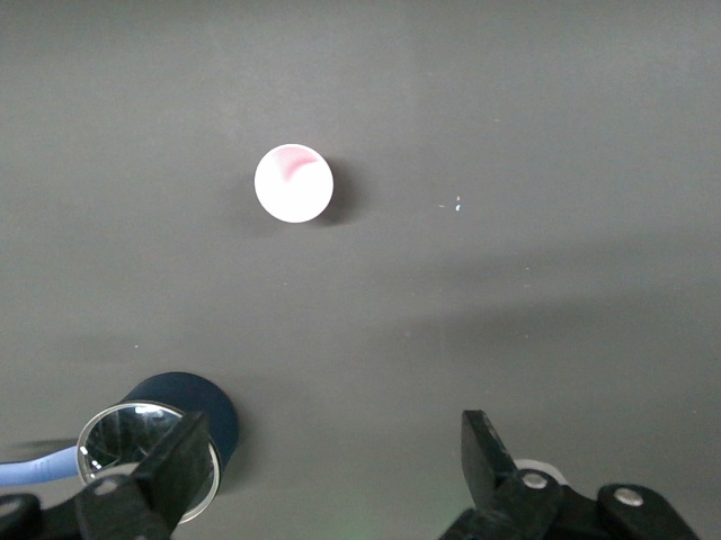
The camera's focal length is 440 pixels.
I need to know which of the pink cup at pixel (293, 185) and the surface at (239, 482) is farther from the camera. The surface at (239, 482).
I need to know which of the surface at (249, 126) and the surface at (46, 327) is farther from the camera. The surface at (46, 327).
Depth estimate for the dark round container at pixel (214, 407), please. 54.9 centimetres.
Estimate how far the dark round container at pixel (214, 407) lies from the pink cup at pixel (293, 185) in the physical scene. 29.6 centimetres.
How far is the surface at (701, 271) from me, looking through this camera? 51.2 centimetres.
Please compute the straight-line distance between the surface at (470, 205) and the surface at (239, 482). 49.6 centimetres.
